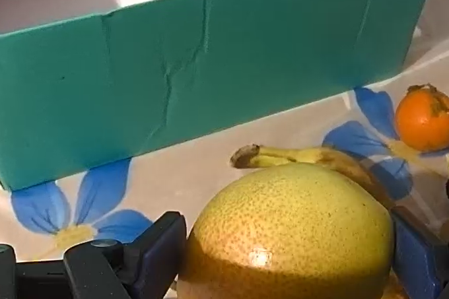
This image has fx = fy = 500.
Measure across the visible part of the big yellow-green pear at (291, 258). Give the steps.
Actual size: about 5.1 cm
Edge pixels: (188, 238), (389, 278)
Size in the image = sqrt((389 - 188)^2 + (278 - 238)^2) = 205 px
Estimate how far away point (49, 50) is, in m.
0.20
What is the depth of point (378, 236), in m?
0.12
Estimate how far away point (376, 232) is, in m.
0.12
